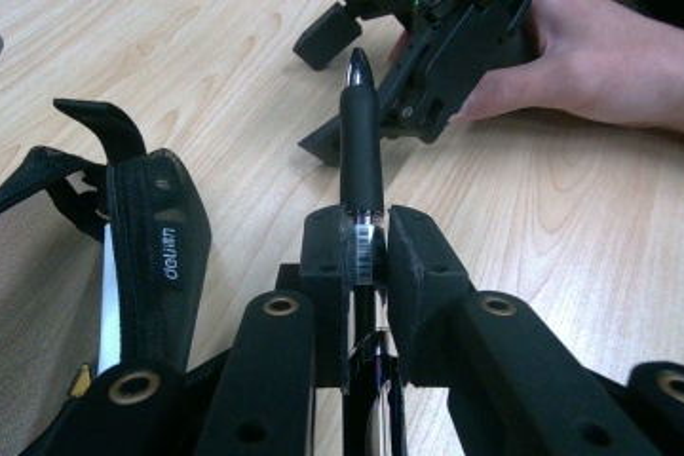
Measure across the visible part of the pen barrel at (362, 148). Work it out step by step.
Actual size ≈ 1.0 cm
Opposite edges: (342, 148), (379, 148)
Size in pixels = 379 − 342 = 37 px
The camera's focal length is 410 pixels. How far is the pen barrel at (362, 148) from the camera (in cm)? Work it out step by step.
Distance from the camera = focal length × actual size / size in pixels = 410 × 1.0 / 37 = 11.1 cm
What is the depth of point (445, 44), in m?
0.17
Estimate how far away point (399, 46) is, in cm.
25.4
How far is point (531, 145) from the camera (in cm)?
24.2
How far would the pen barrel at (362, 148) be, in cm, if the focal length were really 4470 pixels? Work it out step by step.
Distance from the camera = focal length × actual size / size in pixels = 4470 × 1.0 / 37 = 120.8 cm
